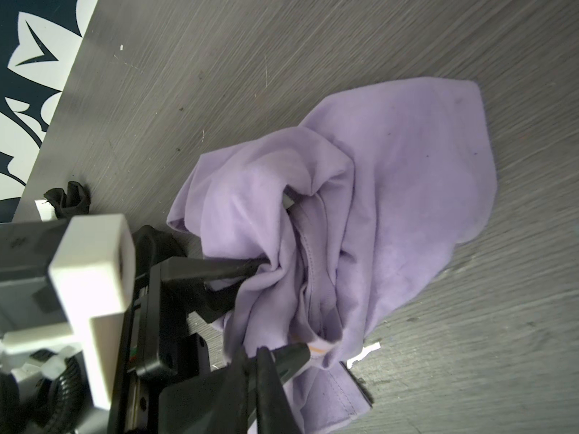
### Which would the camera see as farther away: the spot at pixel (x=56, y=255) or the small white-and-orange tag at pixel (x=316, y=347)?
The small white-and-orange tag at pixel (x=316, y=347).

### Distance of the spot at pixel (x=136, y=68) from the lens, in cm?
30.6 centimetres.

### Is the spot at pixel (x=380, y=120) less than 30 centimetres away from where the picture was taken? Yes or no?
Yes.

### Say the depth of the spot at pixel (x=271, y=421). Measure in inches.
2.5 inches.

